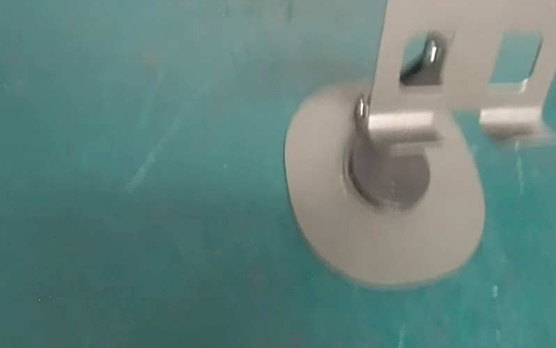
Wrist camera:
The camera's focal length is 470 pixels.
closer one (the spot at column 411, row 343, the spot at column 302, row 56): The spot at column 411, row 343.
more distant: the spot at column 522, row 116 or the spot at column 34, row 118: The spot at column 34, row 118.
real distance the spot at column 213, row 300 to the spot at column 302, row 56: 10.7 cm.
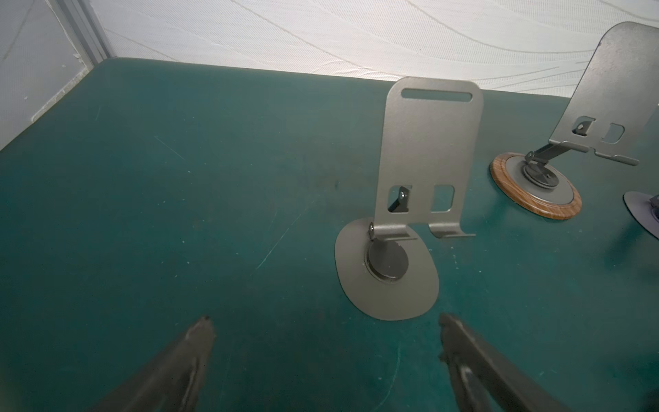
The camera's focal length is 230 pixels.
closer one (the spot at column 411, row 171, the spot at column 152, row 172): The spot at column 411, row 171.
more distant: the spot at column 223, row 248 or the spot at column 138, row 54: The spot at column 138, row 54.
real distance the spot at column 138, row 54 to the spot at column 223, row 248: 37.0 cm.
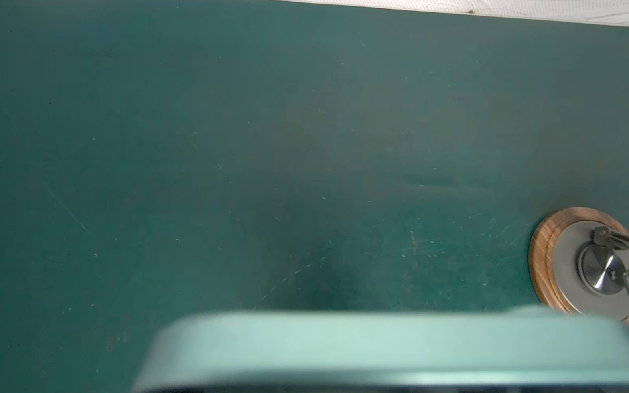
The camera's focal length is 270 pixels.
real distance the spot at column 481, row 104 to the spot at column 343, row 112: 12.8 cm.
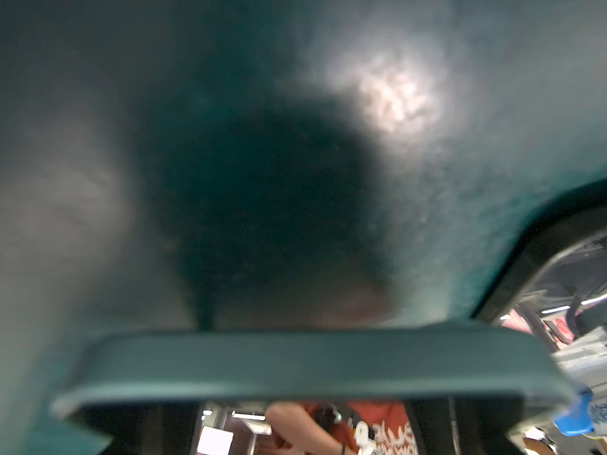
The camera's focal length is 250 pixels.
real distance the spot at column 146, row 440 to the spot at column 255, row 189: 6.6 cm.
